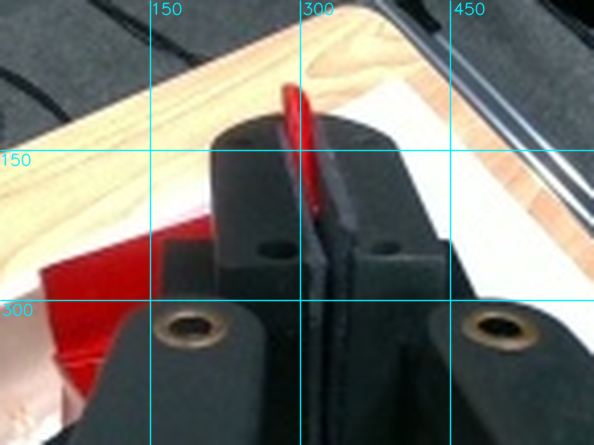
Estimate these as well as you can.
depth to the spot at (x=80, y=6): 1255 millimetres
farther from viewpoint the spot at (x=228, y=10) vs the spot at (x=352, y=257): the spot at (x=228, y=10)
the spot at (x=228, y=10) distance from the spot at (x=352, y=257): 1305 millimetres
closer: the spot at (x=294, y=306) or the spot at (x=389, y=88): the spot at (x=294, y=306)
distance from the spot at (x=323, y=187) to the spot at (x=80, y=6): 1234 millimetres
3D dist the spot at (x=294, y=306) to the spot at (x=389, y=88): 396 millimetres
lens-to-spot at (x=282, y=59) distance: 464 millimetres
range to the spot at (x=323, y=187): 101 millimetres
